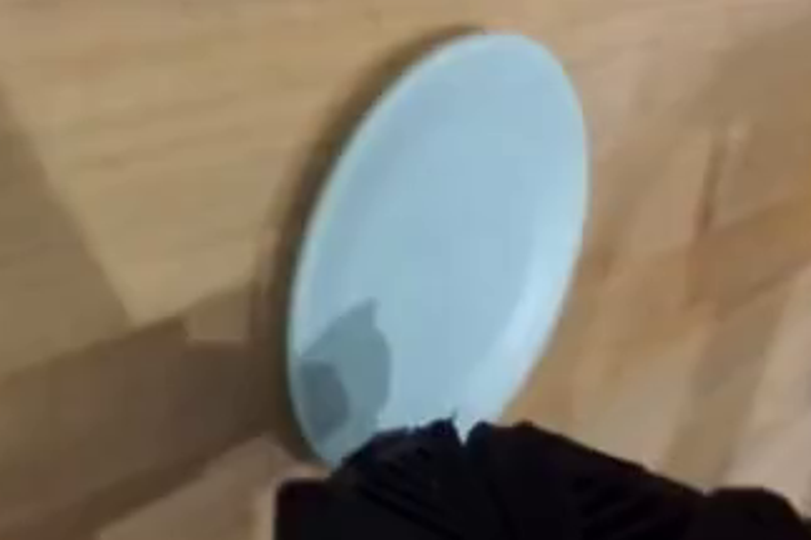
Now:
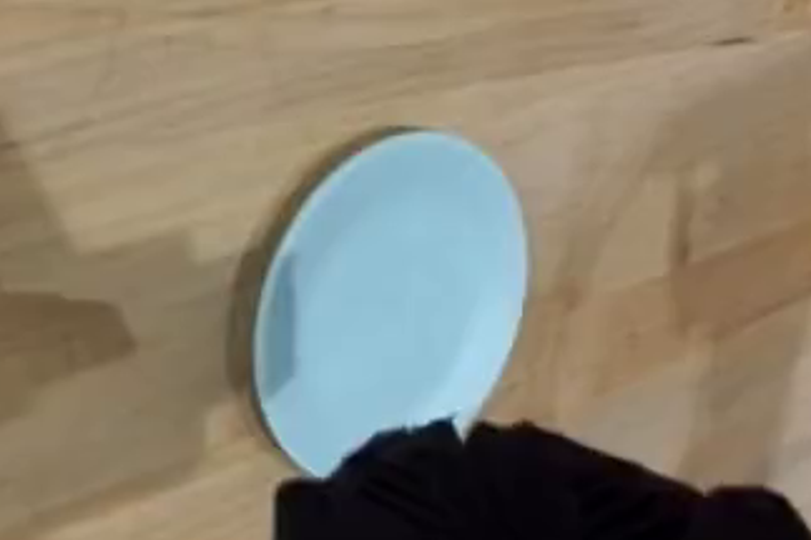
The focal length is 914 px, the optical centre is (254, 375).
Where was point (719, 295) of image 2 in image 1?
[727, 268]
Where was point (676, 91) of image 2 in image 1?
[729, 27]
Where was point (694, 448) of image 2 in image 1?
[681, 434]
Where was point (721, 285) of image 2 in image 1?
[730, 257]
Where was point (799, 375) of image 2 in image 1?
[772, 358]
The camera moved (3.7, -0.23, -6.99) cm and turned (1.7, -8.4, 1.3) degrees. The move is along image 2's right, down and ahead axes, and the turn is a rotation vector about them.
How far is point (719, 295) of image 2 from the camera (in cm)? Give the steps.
In image 1: (727, 268)
Lens distortion: small
Without the rotation = (727, 268) rotated by (-1.7, 8.4, -1.3) degrees = (908, 273)
Parallax in x = 908 - 719 = 189 px
Pixels from centre = 908 - 254 = 654 px
Depth = (focal length · move right - pixels from centre · move ahead) / parallax = (914 · 3.7 - 654 · (-6.99)) / 189 = (3381.8 - (-4571.46)) / 189 = 7953.26 / 189 = 42.1 cm
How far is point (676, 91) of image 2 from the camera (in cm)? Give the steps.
In image 1: (729, 27)
Lens distortion: small
Without the rotation = (729, 27) rotated by (-1.7, 8.4, -1.3) degrees = (899, 14)
Parallax in x = 899 - 676 = 223 px
Pixels from centre = 899 - 254 = 645 px
Depth = (focal length · move right - pixels from centre · move ahead) / parallax = (914 · 3.7 - 645 · (-6.99)) / 223 = (3381.8 - (-4508.55)) / 223 = 7890.35 / 223 = 35.4 cm
